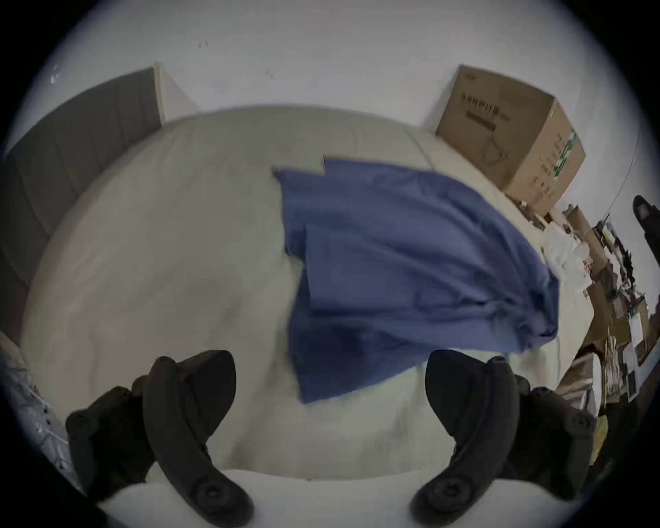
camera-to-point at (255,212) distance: 24 centimeters
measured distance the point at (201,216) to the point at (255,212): 8 centimeters
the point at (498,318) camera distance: 19 centimeters
